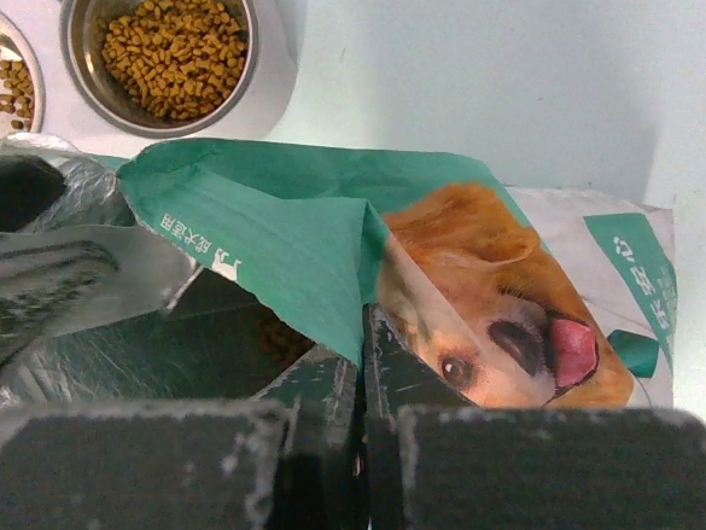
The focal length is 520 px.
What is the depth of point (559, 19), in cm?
38.9
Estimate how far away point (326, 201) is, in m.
0.139
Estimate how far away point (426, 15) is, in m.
0.389
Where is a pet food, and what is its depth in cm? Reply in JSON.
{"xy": [175, 47], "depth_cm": 36.2}
